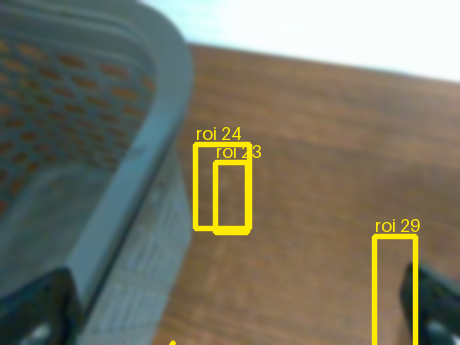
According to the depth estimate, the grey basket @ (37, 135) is 40.5 cm from the camera.
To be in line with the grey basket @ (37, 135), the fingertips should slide 25.1 cm to the left.
